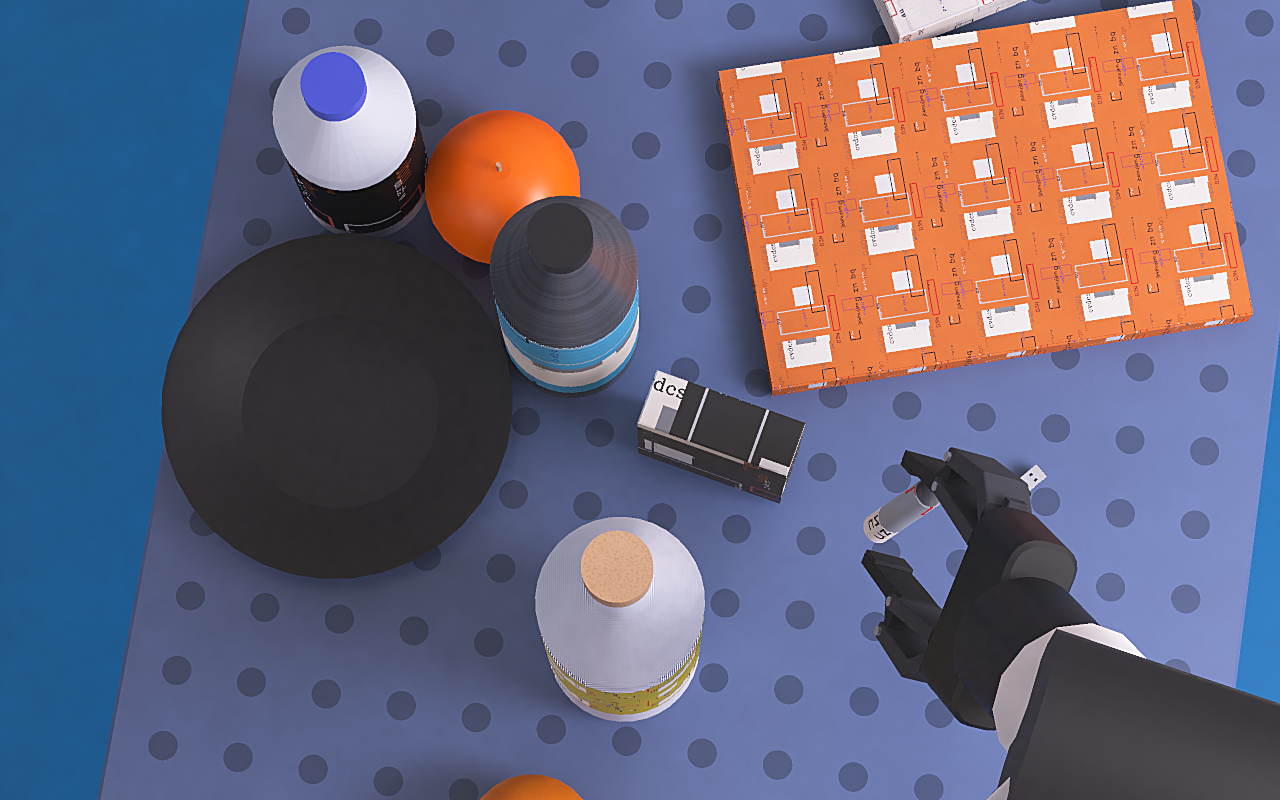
I want the depth gap: how far behind the bottle seen at x=621, y=617 is pixel x=265, y=464? (Unit: meters)
0.26 m more distance.

At what distance from the camera does the book seen at x=983, y=197 appear? (Unit: meters)
About 1.67 m.

Find the depth of the battery seen at x=900, y=512. (Unit: meters)
Estimated at 1.52 m.

Say which is nearer to the lens: pixel x=1128, y=570 or pixel x=172, y=325.
Looks like pixel x=1128, y=570.

Need the closer of pixel x=145, y=519 and pixel x=903, y=200 to the camera.
Pixel x=903, y=200 is closer.

From this vantage point, how far off is pixel x=813, y=154? (Unit: meters)
1.67 m.

